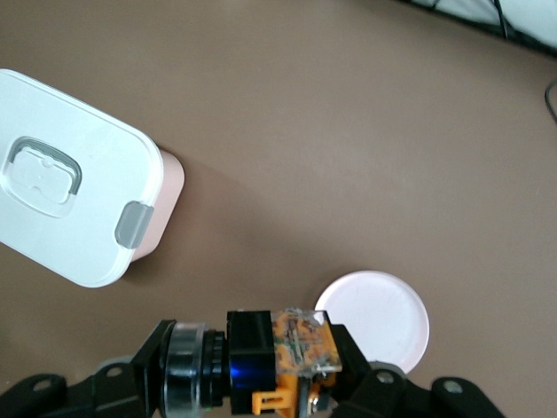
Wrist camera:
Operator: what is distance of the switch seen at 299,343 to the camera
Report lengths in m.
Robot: About 0.127m
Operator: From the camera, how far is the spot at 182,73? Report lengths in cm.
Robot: About 61.3cm
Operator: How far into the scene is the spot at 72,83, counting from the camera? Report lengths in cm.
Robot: About 65.1cm
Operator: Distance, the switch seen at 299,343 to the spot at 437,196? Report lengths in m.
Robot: About 0.494m
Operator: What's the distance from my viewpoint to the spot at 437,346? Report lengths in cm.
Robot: About 55.6cm
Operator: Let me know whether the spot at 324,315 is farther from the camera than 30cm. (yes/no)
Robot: No
